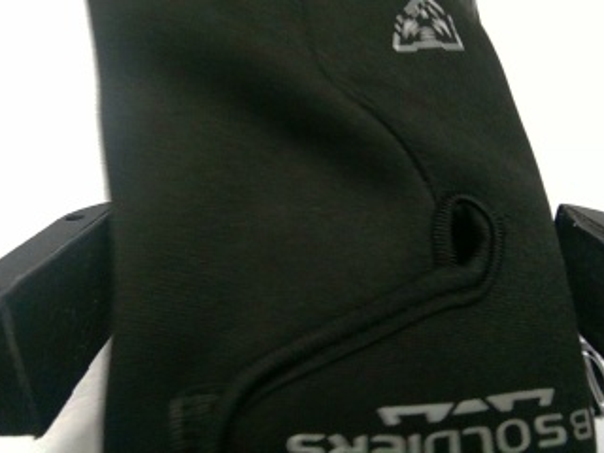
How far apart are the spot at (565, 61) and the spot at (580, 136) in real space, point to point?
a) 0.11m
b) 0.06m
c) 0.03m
c
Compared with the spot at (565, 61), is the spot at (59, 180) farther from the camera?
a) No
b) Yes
a
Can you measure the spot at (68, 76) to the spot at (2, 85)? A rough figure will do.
0.02m
